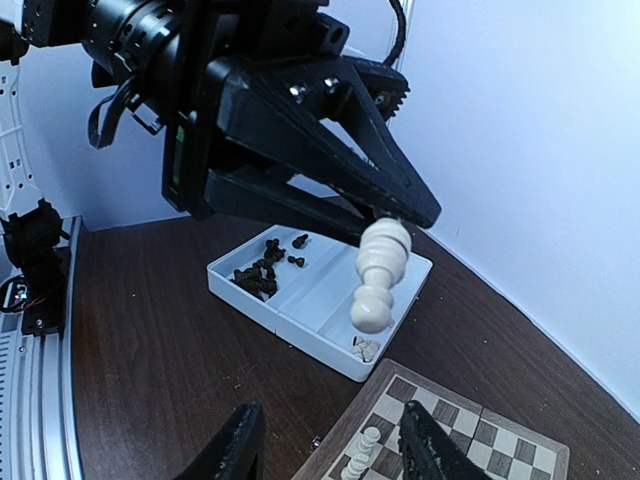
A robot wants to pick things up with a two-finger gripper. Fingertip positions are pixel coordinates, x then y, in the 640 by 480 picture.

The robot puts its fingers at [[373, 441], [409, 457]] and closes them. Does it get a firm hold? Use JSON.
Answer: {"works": false, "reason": "finger_hits_object"}

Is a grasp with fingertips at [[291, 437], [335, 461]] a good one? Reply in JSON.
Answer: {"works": false, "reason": "misses"}

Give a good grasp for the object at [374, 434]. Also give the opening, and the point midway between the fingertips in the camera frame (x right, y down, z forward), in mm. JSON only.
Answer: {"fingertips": [[349, 436], [381, 454]], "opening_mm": 36, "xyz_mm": [39, 202, 285]}

